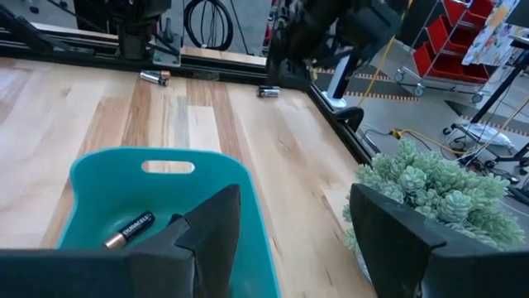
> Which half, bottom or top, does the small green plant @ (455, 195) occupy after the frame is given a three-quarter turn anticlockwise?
bottom
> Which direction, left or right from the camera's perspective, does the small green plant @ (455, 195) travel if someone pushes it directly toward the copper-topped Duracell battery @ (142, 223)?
left
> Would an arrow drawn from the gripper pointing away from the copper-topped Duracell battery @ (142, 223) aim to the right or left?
right
